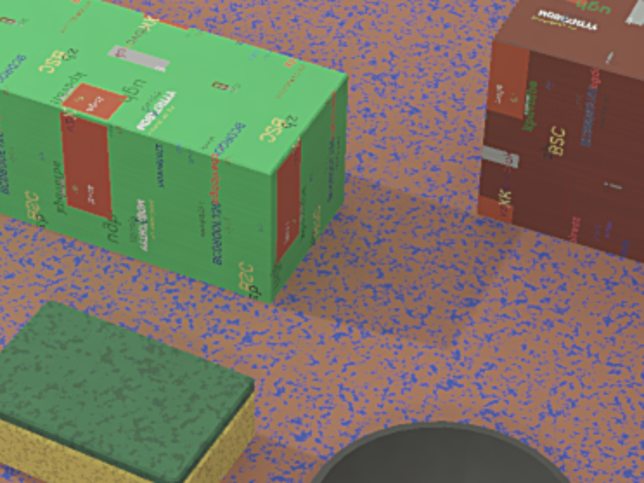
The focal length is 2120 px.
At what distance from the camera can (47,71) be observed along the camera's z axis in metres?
0.843

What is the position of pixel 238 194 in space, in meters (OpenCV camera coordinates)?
(-0.032, -0.018, 0.813)

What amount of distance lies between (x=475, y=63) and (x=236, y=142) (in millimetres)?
191

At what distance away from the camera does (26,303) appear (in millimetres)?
842

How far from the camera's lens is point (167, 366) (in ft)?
2.538

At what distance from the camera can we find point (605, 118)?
829 millimetres

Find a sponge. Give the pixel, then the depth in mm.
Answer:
(111,416), 754 mm

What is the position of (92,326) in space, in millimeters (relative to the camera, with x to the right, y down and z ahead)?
(-85, 31, 789)

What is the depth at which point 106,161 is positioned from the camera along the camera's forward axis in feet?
2.736

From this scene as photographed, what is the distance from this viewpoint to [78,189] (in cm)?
85.1

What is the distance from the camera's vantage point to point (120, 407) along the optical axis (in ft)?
2.485

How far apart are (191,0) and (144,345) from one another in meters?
0.265

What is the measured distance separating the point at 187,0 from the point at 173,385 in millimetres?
285

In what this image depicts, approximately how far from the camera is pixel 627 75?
31.96 inches
